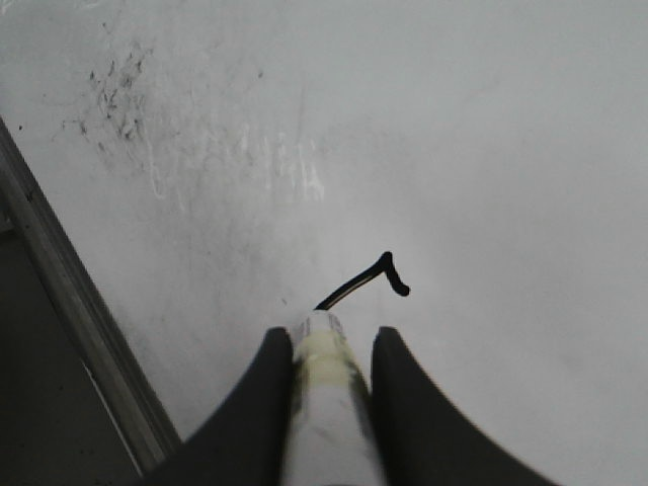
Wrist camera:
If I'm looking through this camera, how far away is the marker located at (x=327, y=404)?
0.090 m
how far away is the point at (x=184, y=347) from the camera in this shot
0.205 m
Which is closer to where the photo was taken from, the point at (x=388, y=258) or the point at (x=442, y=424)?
the point at (x=442, y=424)
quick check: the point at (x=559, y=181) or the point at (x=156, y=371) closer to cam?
the point at (x=559, y=181)
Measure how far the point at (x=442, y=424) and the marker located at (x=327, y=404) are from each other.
0.023 m
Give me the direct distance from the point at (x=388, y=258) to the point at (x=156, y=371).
0.109 m
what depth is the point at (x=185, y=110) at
0.225 m
